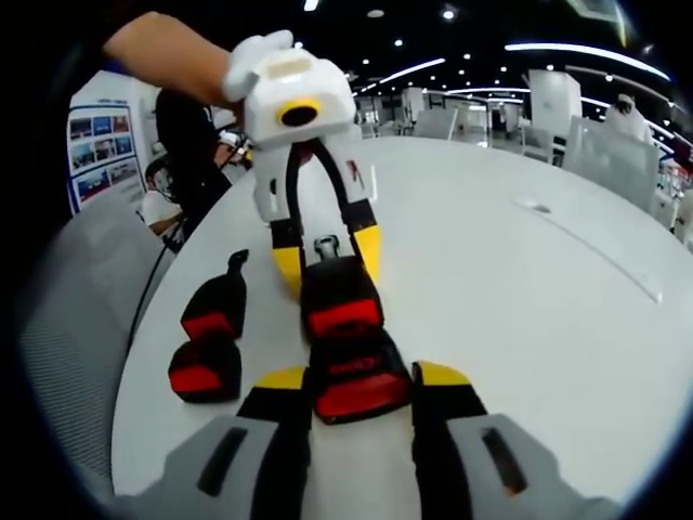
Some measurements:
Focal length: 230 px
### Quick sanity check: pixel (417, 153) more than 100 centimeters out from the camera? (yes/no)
no

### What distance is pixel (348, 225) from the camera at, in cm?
Close to 17.4 centimeters.

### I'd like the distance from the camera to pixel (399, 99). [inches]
190.9 inches from the camera.

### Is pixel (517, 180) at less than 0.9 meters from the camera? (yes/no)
yes

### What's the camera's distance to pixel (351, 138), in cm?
It's 14.7 centimeters away.

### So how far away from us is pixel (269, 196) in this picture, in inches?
I'd say 6.4 inches.

